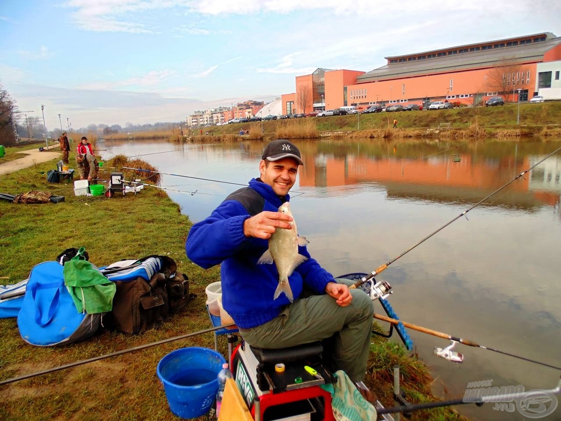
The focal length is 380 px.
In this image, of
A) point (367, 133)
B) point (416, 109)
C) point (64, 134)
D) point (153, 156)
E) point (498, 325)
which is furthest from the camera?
point (416, 109)

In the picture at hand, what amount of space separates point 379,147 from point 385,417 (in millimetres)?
28776

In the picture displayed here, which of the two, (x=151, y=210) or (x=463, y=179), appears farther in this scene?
(x=463, y=179)

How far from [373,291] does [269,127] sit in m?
62.9

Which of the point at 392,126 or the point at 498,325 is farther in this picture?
the point at 392,126

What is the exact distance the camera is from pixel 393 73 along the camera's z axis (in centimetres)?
7519

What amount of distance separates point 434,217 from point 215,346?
752 cm

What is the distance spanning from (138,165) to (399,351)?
57.3ft

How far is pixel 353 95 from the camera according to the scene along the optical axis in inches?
3083

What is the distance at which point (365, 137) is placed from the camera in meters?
41.4

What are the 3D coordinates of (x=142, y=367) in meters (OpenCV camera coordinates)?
(-1.28, 1.45, 3.56)

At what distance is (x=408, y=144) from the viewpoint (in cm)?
3095

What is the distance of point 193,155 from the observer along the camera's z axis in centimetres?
3262

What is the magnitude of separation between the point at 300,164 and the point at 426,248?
216 inches

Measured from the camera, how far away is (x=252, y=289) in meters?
2.32

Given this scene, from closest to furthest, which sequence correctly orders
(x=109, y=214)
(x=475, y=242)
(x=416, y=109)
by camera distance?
1. (x=475, y=242)
2. (x=109, y=214)
3. (x=416, y=109)

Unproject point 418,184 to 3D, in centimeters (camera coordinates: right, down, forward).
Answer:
(502, -93, 1393)

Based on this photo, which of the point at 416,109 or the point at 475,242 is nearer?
the point at 475,242

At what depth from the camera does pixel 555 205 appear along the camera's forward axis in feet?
32.9

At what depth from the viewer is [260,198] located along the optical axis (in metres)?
2.52

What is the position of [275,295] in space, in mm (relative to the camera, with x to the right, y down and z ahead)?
(-30, 502, 2258)

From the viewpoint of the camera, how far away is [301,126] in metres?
45.4

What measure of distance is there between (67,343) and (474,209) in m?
9.60
